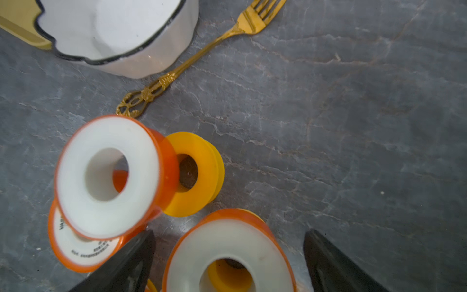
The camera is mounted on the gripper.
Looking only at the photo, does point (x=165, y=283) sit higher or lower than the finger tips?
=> Point (x=165, y=283) is lower in the photo.
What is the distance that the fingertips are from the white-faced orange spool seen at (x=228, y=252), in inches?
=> Close to 0.3 inches.
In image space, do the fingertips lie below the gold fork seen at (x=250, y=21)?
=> Yes.
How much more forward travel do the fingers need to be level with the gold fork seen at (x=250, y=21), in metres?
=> 0.121 metres ahead.
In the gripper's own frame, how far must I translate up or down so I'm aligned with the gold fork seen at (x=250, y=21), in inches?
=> You'd move 4.6 inches up.
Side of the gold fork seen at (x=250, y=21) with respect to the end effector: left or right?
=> right
